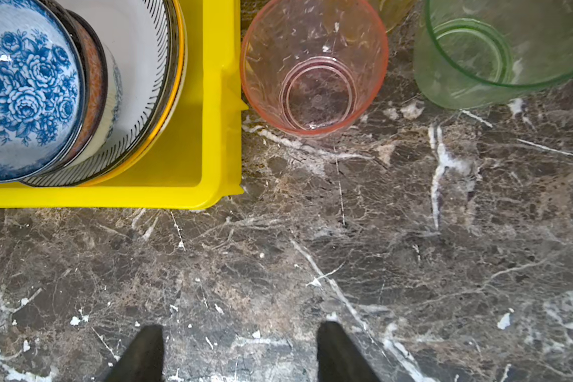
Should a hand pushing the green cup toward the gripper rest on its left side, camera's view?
no
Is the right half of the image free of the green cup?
no
